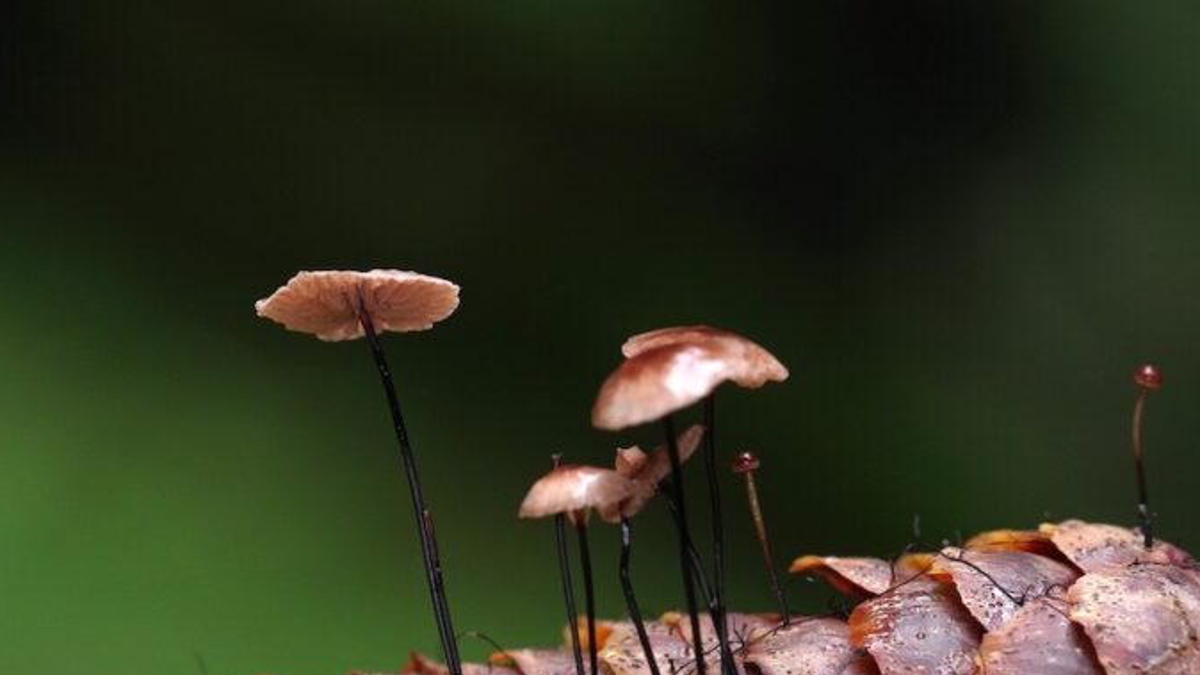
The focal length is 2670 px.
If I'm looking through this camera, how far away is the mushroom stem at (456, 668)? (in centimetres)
15.4 cm
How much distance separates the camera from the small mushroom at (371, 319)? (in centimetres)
16.1 cm
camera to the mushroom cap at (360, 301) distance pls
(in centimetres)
15.9 cm
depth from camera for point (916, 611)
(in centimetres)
15.2 cm
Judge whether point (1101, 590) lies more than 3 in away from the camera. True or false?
True
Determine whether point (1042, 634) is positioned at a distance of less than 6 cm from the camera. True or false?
False
